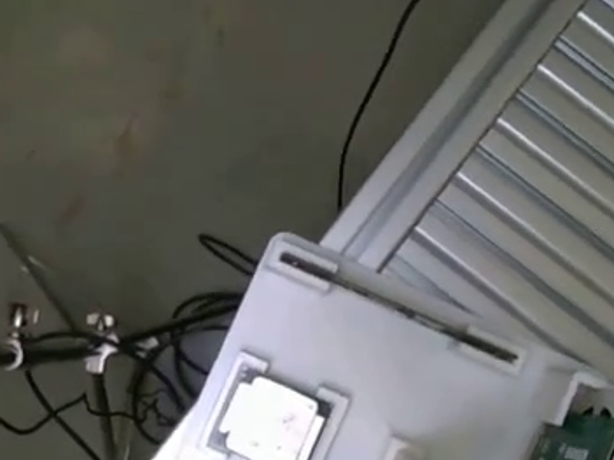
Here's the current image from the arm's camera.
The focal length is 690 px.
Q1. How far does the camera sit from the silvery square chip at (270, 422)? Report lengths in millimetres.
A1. 354

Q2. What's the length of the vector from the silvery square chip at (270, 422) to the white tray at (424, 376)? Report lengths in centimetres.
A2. 8.9

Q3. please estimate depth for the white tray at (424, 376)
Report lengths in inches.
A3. 14.8

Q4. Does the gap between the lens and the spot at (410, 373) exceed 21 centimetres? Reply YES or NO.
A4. YES

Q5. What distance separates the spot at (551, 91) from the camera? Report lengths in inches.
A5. 16.4

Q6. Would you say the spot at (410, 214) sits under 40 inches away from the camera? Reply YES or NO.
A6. YES

